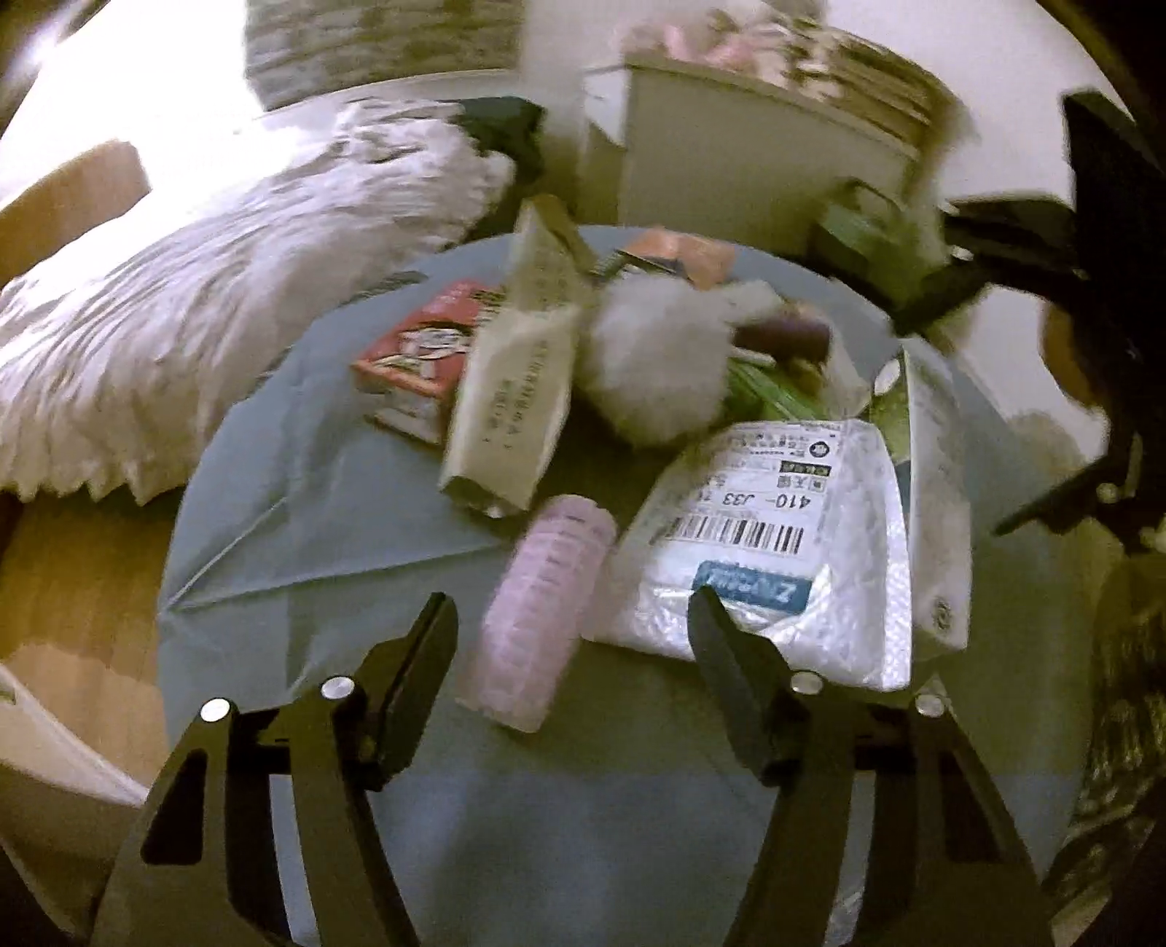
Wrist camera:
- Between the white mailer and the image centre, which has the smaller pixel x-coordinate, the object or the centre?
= the centre
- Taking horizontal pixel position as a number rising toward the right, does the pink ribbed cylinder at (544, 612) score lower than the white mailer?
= yes
